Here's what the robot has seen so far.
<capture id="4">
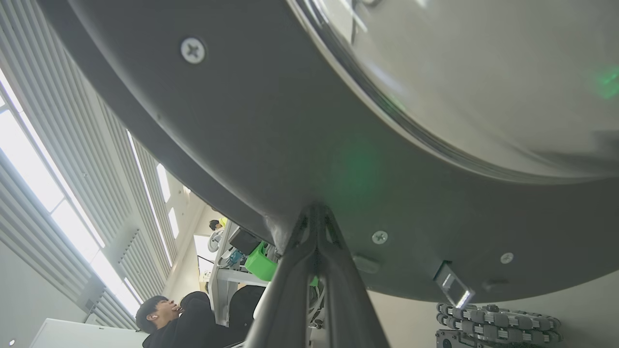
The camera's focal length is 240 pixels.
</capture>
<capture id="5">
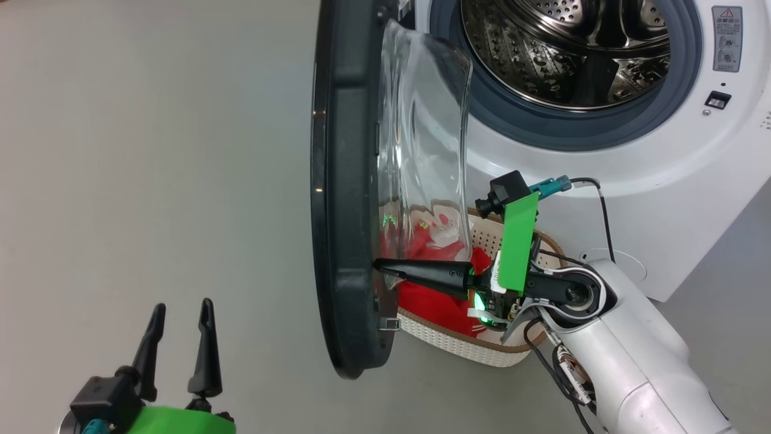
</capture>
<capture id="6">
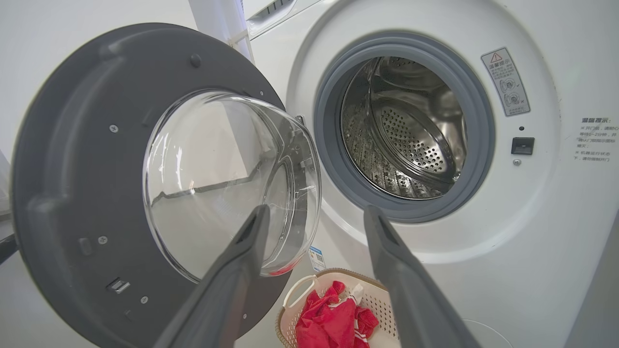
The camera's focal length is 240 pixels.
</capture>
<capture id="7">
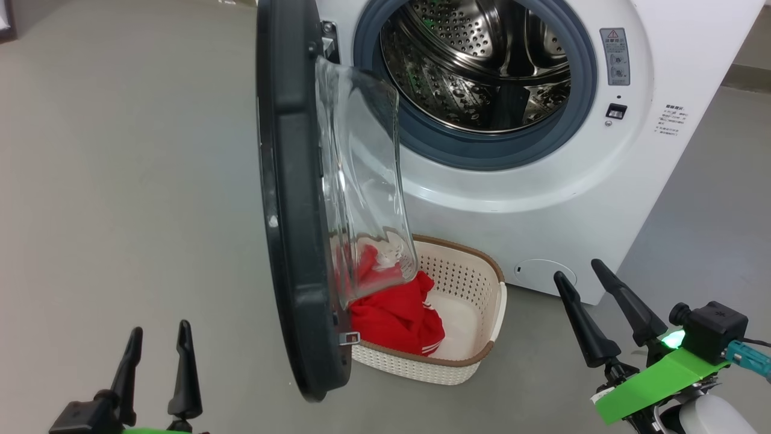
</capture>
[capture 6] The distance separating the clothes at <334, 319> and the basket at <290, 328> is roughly 10 cm.
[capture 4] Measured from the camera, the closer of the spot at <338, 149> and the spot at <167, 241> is the spot at <338, 149>.
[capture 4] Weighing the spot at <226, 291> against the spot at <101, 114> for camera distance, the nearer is the spot at <226, 291>.
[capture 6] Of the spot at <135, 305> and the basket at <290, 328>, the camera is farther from the basket at <290, 328>.
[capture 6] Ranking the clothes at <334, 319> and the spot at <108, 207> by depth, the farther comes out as the clothes at <334, 319>.
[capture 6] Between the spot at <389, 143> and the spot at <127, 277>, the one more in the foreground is the spot at <127, 277>.
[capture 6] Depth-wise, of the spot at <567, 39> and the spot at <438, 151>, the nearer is the spot at <567, 39>.
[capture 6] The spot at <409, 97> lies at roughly 65 cm from the camera.
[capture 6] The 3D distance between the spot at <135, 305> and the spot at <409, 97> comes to 70 cm.
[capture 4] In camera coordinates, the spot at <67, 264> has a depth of 185 cm.
